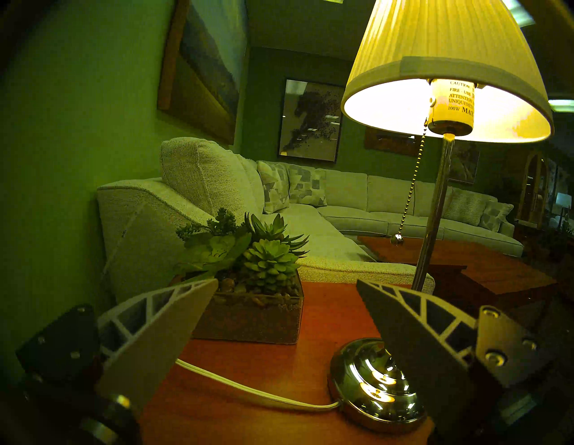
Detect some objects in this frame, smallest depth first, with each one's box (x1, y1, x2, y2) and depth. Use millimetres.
- potted succulent planter: [170, 209, 308, 344], 307 mm
- beige sectional sofa: [97, 138, 522, 303], 489 mm
- framed wall picture: [158, 0, 248, 144], 963 mm
- patterned throw pillow: [257, 161, 289, 214], 1788 mm
- patterned throw pillow: [479, 202, 514, 232], 2182 mm
- patterned throw pillow: [289, 165, 327, 207], 2259 mm
- patterned throw pillow: [443, 188, 487, 226], 2480 mm
- framed wall picture: [278, 79, 344, 163], 2700 mm
- framed wall picture: [364, 127, 422, 157], 2780 mm
- framed wall picture: [449, 140, 480, 185], 2820 mm

